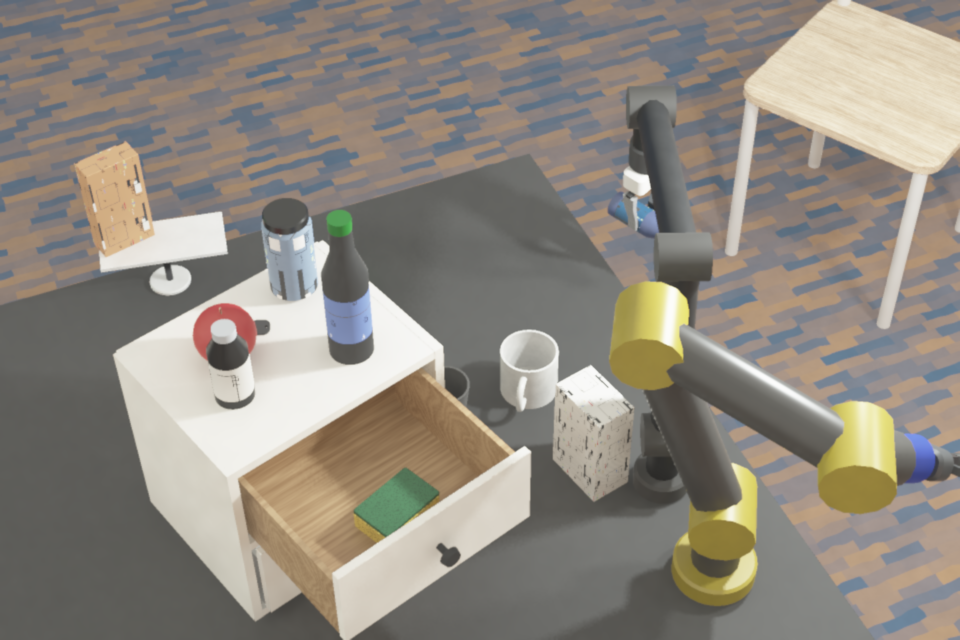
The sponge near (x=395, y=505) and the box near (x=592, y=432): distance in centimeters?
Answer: The 3D distance between the sponge near (x=395, y=505) and the box near (x=592, y=432) comes to 32 cm.
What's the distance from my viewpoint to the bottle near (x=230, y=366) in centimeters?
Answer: The camera is separated from the bottle near (x=230, y=366) by 196 cm.
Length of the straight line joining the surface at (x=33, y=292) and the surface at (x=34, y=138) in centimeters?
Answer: The distance from the surface at (x=33, y=292) to the surface at (x=34, y=138) is 55 cm.
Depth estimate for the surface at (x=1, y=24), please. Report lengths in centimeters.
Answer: The depth of the surface at (x=1, y=24) is 421 cm.
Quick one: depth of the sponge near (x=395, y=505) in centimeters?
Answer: The camera is separated from the sponge near (x=395, y=505) by 205 cm.
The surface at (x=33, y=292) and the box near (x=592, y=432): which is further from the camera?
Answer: Depth comparison of the surface at (x=33, y=292) and the box near (x=592, y=432): the farther is the surface at (x=33, y=292).
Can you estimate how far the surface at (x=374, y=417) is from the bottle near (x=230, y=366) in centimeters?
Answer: The estimated distance from the surface at (x=374, y=417) to the bottle near (x=230, y=366) is 30 cm.
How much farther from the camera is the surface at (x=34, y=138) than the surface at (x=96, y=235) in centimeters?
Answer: The surface at (x=34, y=138) is farther from the camera than the surface at (x=96, y=235) by 136 cm.
